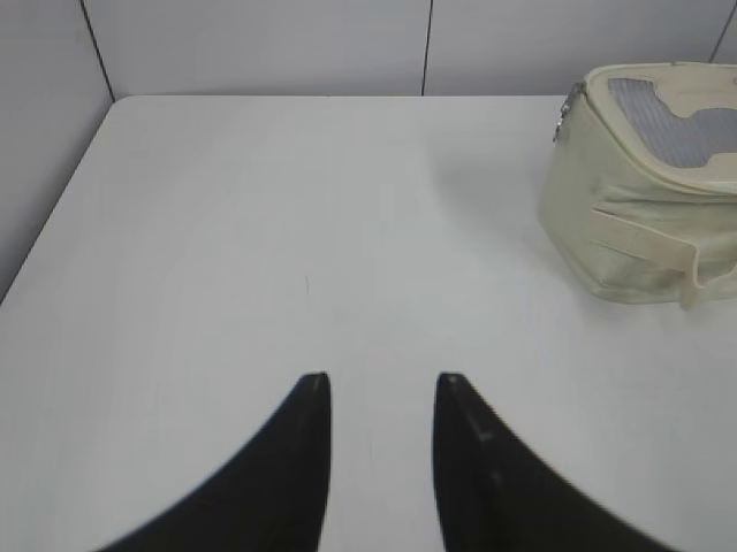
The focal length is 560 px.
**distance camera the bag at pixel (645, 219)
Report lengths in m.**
0.330 m

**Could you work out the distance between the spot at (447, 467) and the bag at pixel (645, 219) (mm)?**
279 mm

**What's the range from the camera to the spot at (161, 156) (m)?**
0.489 m

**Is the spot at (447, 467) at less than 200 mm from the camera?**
yes

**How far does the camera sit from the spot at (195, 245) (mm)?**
413 mm

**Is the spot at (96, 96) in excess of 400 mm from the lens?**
yes

